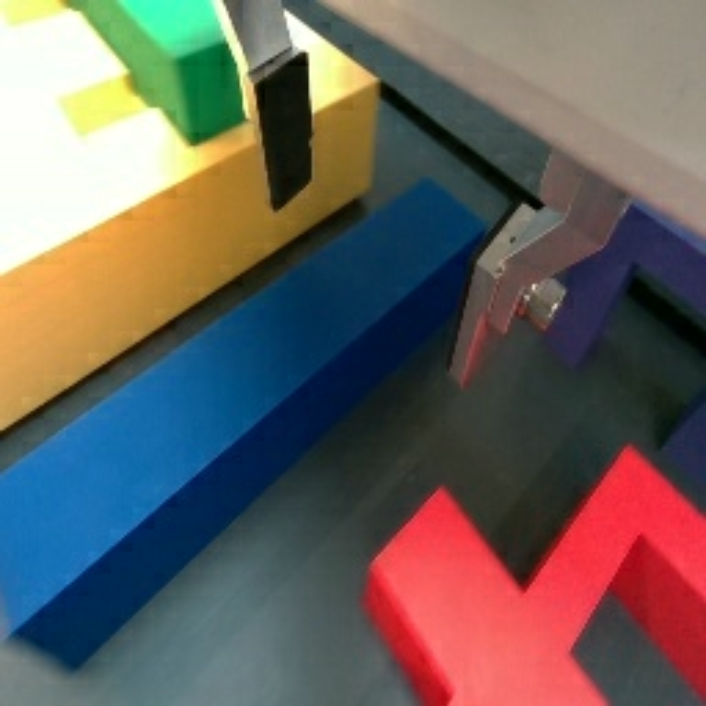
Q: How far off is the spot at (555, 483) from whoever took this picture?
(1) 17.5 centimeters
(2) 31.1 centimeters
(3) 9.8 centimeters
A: 1
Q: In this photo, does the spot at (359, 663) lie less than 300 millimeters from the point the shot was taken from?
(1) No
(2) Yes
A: 2
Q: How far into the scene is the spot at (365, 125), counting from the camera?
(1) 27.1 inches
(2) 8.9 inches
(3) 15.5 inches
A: 2
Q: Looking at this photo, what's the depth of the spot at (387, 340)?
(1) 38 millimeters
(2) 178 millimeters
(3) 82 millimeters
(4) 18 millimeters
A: 2
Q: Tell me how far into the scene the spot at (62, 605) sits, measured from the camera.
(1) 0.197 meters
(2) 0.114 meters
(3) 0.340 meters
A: 2
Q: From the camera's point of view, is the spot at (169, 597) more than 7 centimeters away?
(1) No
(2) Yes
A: 2
